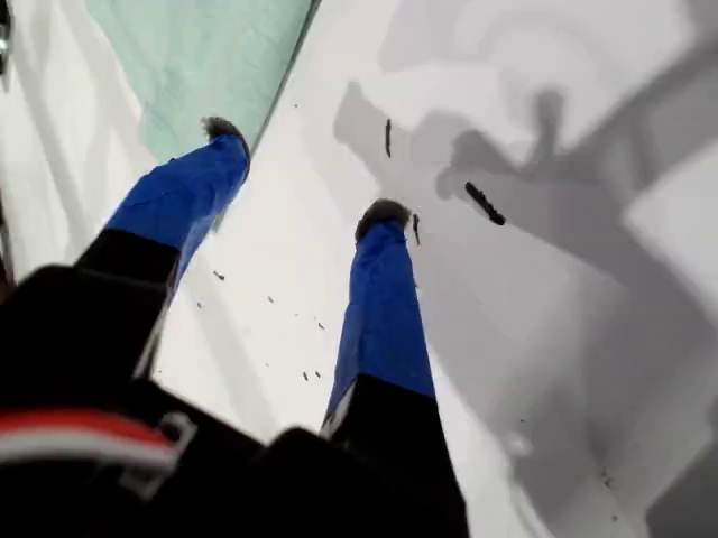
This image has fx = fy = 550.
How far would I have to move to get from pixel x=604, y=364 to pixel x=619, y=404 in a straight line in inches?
Straight line: 0.4 inches.

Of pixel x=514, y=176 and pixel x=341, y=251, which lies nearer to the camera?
Pixel x=514, y=176 is the nearer one.

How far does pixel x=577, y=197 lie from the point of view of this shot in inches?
About 5.3 inches.

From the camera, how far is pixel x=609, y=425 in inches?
I'd say 5.7 inches.

